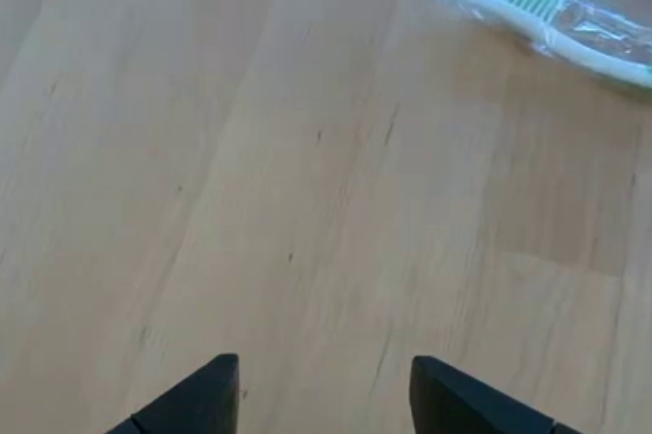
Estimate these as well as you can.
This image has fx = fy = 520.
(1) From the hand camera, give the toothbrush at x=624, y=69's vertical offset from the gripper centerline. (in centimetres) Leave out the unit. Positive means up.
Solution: 6.6
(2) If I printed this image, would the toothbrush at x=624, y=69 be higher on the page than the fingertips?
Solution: Yep.
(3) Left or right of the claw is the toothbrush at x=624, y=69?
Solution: right
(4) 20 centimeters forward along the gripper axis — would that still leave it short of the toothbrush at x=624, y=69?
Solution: Nope.
